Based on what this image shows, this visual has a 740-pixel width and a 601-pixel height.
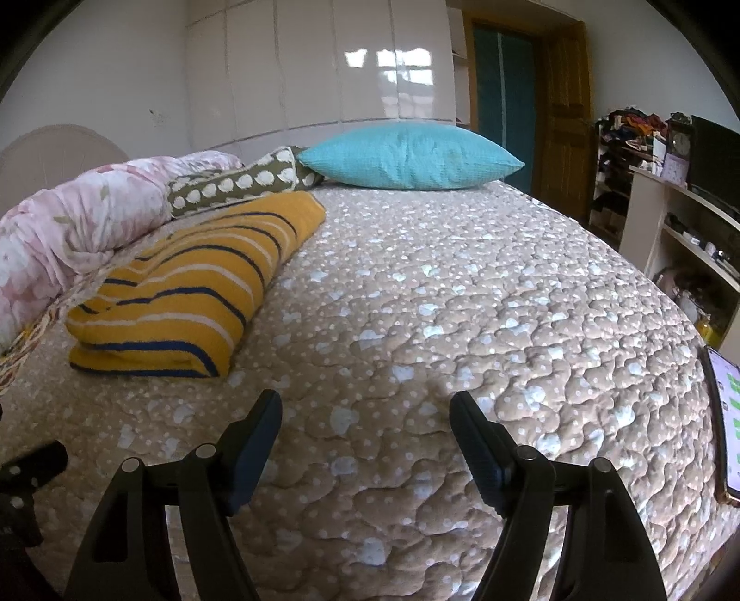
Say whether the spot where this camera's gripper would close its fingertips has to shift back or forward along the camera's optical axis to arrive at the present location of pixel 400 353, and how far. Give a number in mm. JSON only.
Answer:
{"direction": "forward", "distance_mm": 36}

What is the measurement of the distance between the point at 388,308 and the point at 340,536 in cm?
15.0

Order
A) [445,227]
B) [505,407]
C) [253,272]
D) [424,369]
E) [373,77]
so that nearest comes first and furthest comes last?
1. [505,407]
2. [424,369]
3. [253,272]
4. [445,227]
5. [373,77]

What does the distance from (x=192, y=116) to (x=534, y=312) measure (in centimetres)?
265.1

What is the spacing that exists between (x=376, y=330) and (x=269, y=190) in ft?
1.681

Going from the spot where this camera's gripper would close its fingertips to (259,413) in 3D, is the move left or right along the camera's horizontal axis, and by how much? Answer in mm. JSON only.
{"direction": "left", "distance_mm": 37}

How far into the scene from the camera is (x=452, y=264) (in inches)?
9.99

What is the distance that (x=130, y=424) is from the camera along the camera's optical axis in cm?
12.4

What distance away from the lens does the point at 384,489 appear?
0.334ft

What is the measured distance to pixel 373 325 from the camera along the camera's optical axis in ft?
0.617

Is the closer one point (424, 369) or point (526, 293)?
point (424, 369)

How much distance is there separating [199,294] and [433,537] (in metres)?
0.176

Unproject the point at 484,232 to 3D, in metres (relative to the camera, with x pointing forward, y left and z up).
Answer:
(0.322, -0.149, 0.109)

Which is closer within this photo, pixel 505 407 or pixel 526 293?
pixel 505 407

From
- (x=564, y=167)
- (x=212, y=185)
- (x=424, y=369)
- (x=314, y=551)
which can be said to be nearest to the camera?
(x=314, y=551)

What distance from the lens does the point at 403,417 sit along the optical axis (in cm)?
12.9

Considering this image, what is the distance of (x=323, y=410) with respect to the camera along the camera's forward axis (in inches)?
5.30

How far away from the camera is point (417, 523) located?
89mm

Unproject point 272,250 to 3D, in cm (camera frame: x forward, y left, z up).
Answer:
(21.6, 7.4, 5.5)

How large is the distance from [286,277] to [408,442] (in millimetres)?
187

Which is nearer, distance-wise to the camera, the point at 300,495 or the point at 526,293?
the point at 300,495

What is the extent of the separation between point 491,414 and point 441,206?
1.230 ft

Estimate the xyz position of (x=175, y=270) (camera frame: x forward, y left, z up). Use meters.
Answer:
(0.173, 0.139, 0.036)

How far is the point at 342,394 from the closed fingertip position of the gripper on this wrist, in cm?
1.8

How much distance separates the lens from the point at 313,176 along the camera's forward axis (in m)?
0.574

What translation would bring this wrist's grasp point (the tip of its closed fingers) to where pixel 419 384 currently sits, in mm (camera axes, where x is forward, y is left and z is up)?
(16, -27, 2)

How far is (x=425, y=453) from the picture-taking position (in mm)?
113
